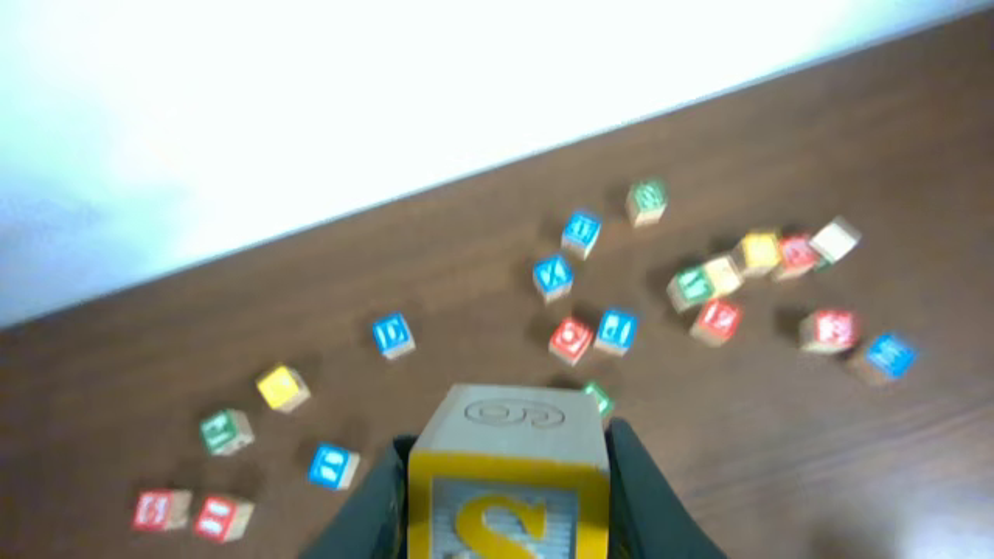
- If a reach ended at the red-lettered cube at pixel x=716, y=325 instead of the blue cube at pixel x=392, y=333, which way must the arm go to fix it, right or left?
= left
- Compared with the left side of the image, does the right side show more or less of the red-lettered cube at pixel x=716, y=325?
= more
